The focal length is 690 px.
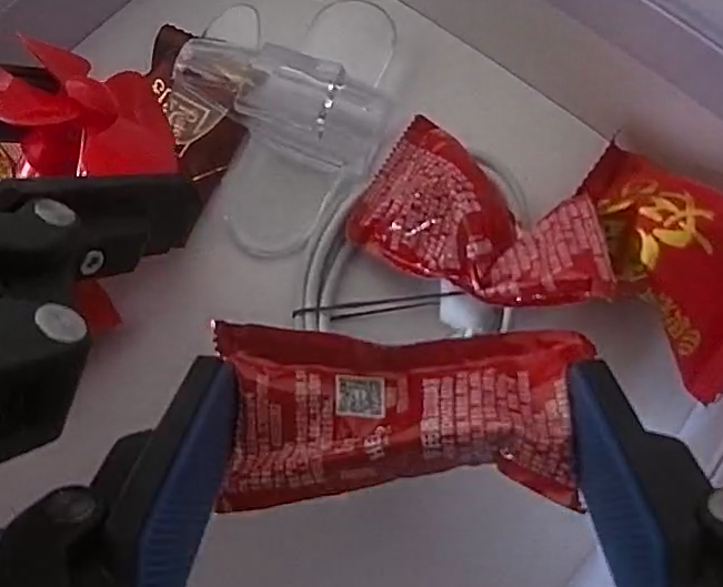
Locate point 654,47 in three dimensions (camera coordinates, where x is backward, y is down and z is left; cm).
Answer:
(-13.4, -5.3, -6.5)

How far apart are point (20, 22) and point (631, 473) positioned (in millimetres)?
192

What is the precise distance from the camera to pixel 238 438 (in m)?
0.12

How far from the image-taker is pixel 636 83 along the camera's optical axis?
0.486 ft

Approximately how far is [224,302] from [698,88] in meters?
0.12

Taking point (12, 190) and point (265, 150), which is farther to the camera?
point (265, 150)

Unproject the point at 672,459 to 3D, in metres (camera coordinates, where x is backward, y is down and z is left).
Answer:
(-0.088, 0.025, -0.043)

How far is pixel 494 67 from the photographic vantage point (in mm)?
184

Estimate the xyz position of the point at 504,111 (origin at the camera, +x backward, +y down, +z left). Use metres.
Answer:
(-0.179, -0.049, -0.039)

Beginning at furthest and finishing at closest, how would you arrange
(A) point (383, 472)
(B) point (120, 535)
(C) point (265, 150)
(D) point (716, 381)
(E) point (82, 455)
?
(C) point (265, 150), (E) point (82, 455), (D) point (716, 381), (A) point (383, 472), (B) point (120, 535)

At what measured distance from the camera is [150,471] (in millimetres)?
89

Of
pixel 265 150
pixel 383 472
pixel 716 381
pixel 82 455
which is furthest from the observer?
pixel 265 150

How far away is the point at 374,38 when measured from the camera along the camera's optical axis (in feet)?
0.62

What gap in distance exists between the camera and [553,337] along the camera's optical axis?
0.398 ft

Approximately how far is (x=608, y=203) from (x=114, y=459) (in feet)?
0.37

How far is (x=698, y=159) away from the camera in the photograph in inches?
5.96

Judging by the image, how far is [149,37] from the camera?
19.5 centimetres

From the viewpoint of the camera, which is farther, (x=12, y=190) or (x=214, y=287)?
(x=214, y=287)

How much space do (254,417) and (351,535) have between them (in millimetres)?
50

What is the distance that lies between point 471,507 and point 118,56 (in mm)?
164

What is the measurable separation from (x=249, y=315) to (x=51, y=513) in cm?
9.2

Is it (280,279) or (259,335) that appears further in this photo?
(280,279)

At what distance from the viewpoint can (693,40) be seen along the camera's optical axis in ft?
0.41
